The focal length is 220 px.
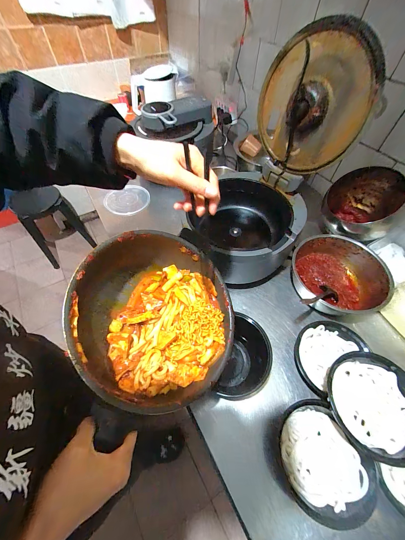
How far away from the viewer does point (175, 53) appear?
1294mm

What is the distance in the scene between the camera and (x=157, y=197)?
96.6cm

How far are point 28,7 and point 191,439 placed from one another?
7.160 feet

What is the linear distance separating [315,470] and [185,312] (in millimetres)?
379

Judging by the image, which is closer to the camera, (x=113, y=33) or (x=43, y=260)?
(x=113, y=33)

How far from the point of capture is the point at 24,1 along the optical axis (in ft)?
3.300

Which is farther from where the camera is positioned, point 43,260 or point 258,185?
point 43,260

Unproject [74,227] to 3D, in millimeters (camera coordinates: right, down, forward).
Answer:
(-1088, -364, 1856)

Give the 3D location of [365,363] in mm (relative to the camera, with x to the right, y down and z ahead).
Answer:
(332, 189, 445)

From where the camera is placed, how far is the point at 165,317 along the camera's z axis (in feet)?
1.294

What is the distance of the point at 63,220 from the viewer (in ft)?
5.949

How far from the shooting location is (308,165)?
551mm

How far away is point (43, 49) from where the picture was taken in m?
1.152

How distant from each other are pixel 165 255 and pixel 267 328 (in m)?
0.331

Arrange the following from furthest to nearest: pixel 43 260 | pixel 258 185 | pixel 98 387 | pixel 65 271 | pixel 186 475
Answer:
pixel 43 260, pixel 65 271, pixel 186 475, pixel 258 185, pixel 98 387

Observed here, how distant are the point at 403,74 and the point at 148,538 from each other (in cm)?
197.3

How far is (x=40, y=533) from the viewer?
0.627 feet

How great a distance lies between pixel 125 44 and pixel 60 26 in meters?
0.332

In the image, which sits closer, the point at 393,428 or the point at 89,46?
the point at 393,428

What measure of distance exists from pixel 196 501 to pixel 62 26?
242.9 centimetres

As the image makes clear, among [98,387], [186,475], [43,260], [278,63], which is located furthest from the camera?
[43,260]

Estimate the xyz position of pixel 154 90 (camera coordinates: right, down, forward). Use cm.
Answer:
(-22.4, -83.5, 101.6)

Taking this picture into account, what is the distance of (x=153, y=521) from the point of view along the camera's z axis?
3.530ft
